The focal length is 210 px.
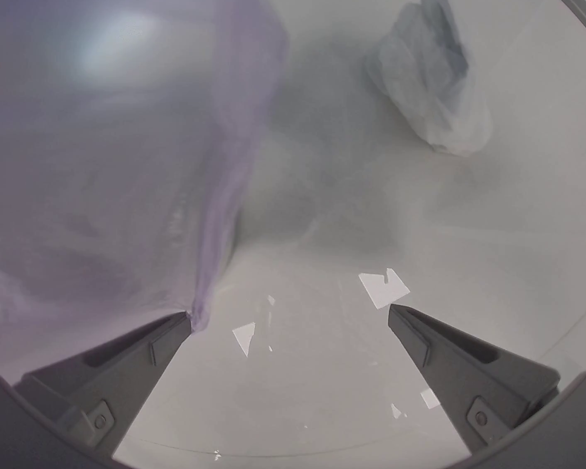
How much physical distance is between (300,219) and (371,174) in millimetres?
67

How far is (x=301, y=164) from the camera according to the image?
0.17 metres

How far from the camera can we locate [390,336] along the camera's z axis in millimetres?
161

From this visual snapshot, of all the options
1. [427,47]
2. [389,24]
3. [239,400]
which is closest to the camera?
[427,47]

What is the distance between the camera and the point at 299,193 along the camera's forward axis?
0.17m

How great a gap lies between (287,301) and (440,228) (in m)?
0.14

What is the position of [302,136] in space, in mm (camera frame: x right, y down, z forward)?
(8, -82, 170)

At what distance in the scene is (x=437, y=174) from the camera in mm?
143

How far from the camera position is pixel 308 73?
16.4 centimetres

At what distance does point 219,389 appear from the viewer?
0.21 m

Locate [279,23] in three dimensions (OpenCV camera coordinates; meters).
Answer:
(-0.014, -0.228, 0.167)

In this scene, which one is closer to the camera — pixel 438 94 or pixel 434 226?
pixel 438 94

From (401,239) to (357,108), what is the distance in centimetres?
11.2

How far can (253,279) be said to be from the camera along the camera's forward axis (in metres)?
0.19

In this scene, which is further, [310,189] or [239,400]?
[239,400]

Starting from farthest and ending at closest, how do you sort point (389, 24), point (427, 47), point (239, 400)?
point (239, 400) → point (389, 24) → point (427, 47)

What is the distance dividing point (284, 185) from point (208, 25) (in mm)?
254

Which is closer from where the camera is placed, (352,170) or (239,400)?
(352,170)

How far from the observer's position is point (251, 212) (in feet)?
0.61

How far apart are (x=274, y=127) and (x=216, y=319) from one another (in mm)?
194

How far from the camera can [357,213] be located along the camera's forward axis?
0.16m

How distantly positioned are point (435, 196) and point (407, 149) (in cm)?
4.3

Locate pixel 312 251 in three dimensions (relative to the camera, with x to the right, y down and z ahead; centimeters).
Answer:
(1.6, 1.4, 17.4)
